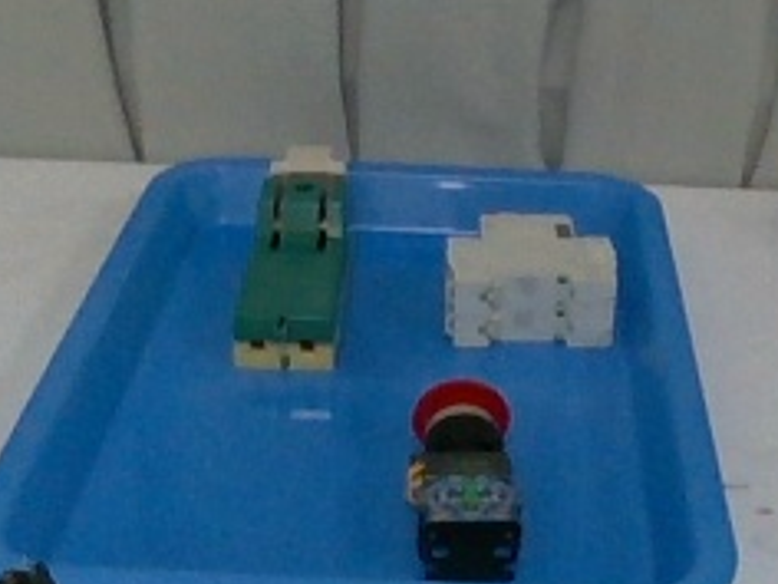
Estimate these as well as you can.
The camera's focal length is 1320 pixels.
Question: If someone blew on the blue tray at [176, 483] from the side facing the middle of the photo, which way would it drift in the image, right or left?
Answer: Left.

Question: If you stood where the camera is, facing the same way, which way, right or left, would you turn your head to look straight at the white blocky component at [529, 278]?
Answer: Right.

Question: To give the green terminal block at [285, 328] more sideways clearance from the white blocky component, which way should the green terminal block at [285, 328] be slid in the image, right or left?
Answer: Left.

